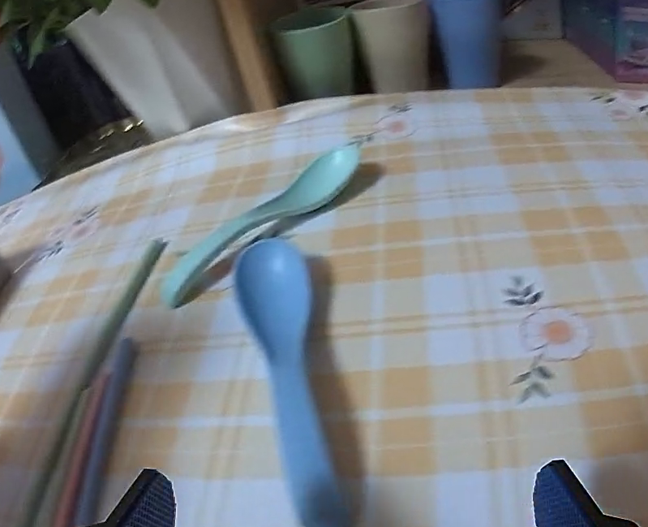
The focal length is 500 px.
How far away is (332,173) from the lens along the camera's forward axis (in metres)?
0.31

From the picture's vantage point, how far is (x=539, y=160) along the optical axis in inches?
11.90

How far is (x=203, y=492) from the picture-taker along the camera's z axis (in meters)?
0.17

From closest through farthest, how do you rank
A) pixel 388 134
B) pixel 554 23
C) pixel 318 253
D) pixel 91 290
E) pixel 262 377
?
pixel 262 377, pixel 318 253, pixel 91 290, pixel 388 134, pixel 554 23

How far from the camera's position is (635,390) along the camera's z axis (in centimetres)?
16.1

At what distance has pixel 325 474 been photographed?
0.15 metres

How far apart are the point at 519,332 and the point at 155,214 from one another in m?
0.27

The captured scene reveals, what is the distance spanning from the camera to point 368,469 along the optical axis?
165 millimetres

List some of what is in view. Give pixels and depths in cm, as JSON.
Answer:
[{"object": "checked tablecloth", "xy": [642, 374], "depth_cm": 16.5}, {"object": "blue spoon", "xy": [295, 366], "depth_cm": 18.7}]

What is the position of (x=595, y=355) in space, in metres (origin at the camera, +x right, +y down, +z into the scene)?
(0.109, 0.034, 0.178)

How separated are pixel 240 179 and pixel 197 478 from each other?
24.0cm

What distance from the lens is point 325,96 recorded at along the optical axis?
1.472 ft

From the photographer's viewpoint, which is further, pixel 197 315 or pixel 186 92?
pixel 186 92

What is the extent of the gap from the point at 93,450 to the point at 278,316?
104mm

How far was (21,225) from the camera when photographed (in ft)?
1.46

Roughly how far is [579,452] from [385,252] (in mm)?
142

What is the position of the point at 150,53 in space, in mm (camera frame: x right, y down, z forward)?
(-154, -192, 403)

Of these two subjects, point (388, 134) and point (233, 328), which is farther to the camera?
point (388, 134)
